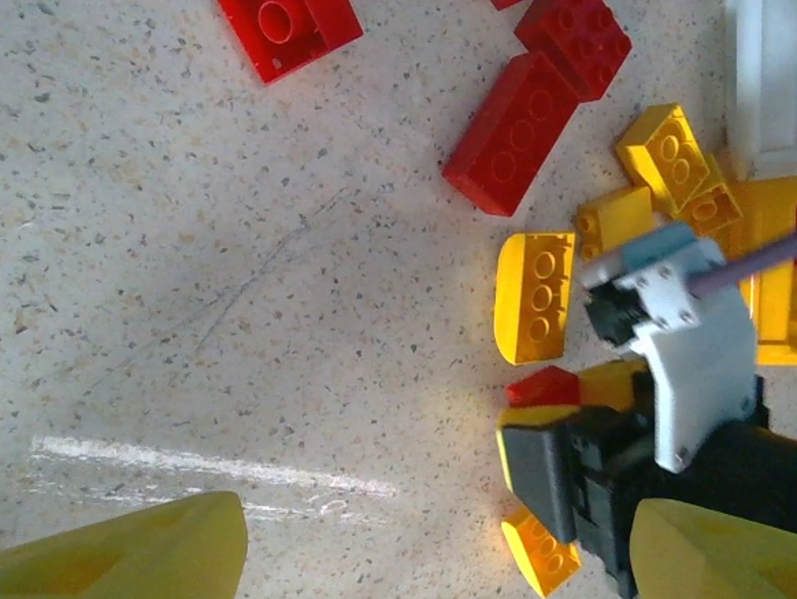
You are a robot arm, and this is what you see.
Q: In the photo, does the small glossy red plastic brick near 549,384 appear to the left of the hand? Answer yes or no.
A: no
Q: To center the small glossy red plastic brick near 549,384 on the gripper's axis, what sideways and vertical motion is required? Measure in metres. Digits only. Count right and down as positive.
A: [0.056, 0.075]
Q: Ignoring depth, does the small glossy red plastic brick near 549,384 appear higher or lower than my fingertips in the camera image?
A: higher
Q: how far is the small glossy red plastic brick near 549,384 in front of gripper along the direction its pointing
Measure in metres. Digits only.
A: 0.161
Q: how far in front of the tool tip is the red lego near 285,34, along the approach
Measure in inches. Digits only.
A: 5.5
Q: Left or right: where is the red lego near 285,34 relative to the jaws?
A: left
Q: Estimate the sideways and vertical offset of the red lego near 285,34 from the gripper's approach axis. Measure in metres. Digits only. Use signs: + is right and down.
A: [-0.053, -0.080]
